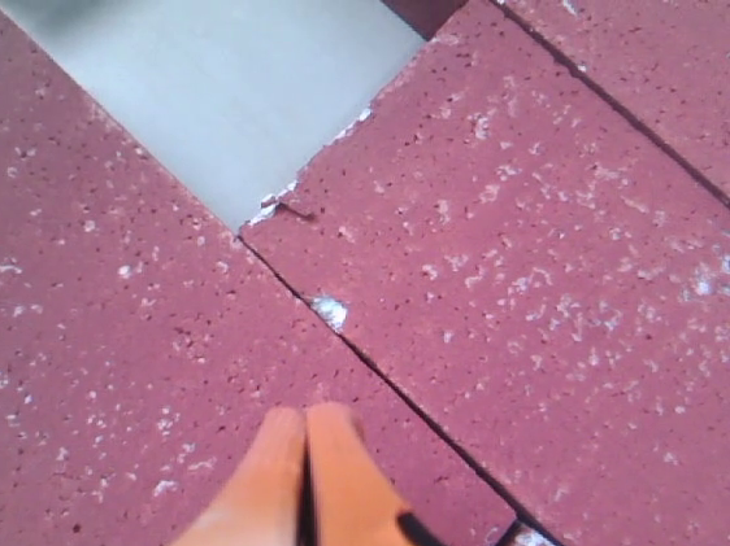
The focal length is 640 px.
Input: how much do we shift the wrist sideways to center the fingers on the brick at pixel 526,265
Output: Right by 0.070 m
Input: In the wrist cam view, is the brick at pixel 526,265 up or down from where the gripper points, and by how much?
Output: Up by 0.005 m
Input: Given the gripper's current pointing direction, how far ahead of the fingertips is the brick at pixel 526,265?
Output: 0.094 m
